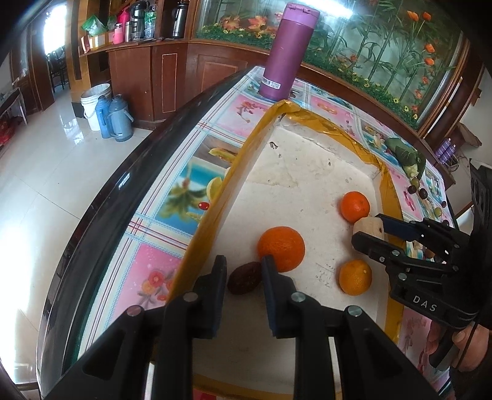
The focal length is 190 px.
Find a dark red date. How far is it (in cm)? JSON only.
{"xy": [244, 278], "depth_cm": 12.5}
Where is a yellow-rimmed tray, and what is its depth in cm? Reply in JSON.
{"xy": [392, 209], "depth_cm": 18.4}
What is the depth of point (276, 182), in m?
0.195
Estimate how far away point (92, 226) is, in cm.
12.7
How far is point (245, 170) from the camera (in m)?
0.173
